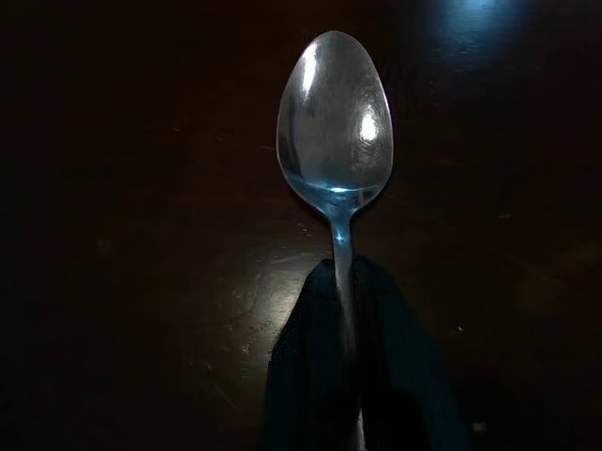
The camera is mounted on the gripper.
depth of the spot at pixel column 378, row 88

4.6 inches

Distance between the spoon located at column 336, row 141 and the spot at pixel column 378, row 88 please

0.9 inches

What's the range from the camera to the spoon located at column 336, row 141?

4.5 inches

Guess how far the spot at pixel column 401, row 174 is from the lens.

4.9 inches

The spot at pixel column 493, row 121 and the spot at pixel column 502, row 358: which of them is farther from the lens?

The spot at pixel column 493, row 121

Let me check the distance from the spot at pixel column 493, row 121 to the spot at pixel column 401, row 174.

1.5 inches

What is the distance between the camera and the spot at pixel column 464, row 273?

4.4 inches

I want the depth gap: how far behind the spot at pixel column 561, row 354 is the spot at pixel column 384, row 40?

1.9 inches

